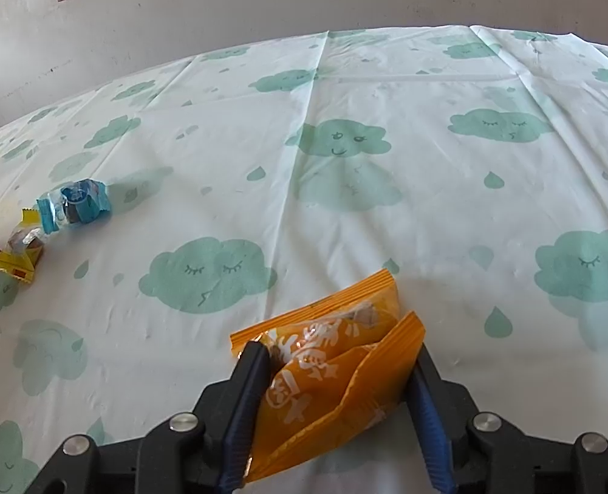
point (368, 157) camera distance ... 21 cm
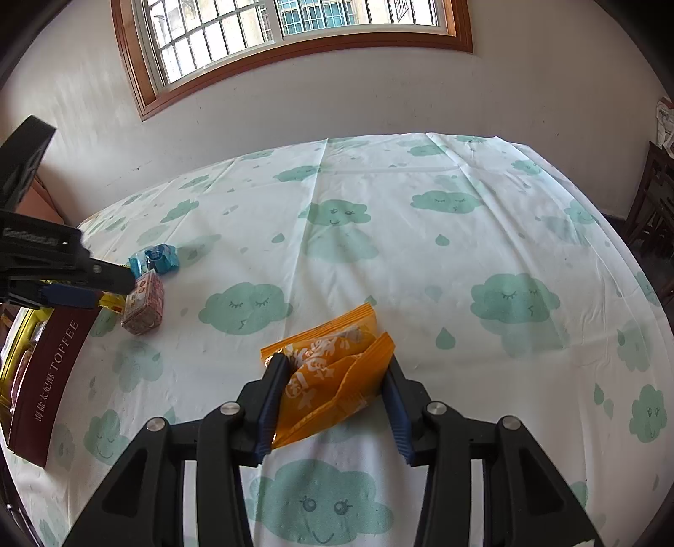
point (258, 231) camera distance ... 23 cm
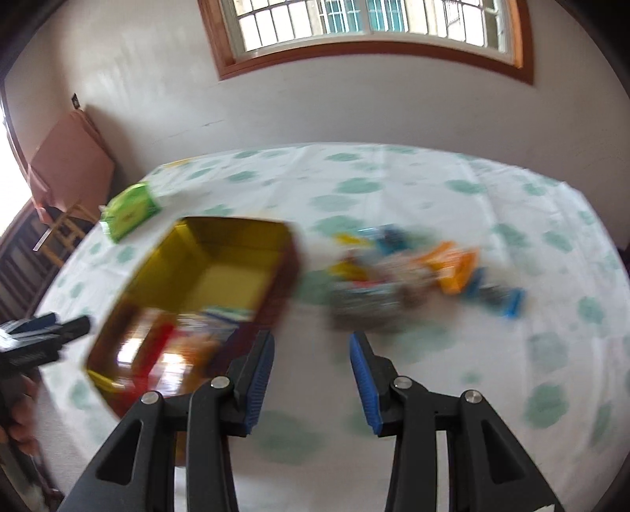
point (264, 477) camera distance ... 13 cm
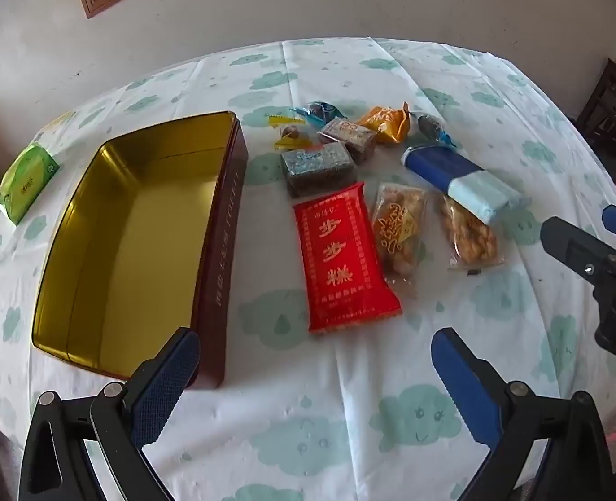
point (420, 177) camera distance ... 24 cm
